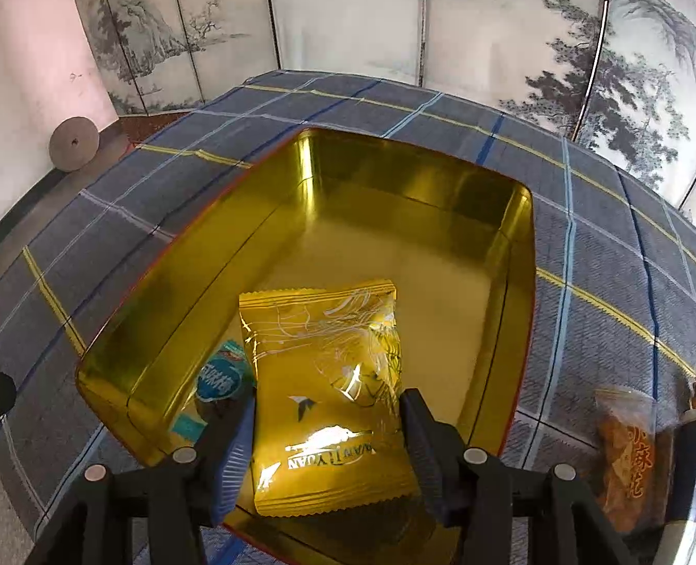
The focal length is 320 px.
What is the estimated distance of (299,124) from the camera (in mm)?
342

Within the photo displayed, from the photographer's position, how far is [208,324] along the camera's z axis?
0.175m

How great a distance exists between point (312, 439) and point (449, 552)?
8.9cm

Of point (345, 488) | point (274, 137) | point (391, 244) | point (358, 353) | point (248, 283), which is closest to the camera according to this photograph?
point (345, 488)

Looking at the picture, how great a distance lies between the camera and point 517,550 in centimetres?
9.5

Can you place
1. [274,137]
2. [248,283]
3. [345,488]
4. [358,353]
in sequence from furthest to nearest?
[274,137]
[248,283]
[358,353]
[345,488]

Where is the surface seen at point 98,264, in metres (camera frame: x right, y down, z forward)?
(-0.212, -0.021, 0.211)

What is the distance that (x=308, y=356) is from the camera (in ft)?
0.375

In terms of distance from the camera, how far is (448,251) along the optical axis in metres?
0.211

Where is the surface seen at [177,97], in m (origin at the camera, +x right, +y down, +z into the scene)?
(-0.819, -0.943, 1.220)

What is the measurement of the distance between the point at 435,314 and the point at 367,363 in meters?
0.081

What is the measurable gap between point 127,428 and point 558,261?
11.70 inches

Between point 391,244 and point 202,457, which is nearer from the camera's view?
point 202,457

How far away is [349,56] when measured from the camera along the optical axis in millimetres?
840

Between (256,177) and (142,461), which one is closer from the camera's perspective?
(142,461)

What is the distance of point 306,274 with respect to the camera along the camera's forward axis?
0.199m

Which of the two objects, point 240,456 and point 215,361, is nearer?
point 240,456

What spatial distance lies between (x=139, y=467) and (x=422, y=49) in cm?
106.7

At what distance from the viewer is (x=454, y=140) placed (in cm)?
31.9

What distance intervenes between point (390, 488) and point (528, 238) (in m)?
0.147

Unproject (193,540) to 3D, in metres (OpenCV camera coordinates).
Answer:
(-0.029, 0.049, 0.040)

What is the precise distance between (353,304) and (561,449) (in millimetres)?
139

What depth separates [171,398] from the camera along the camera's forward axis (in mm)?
146
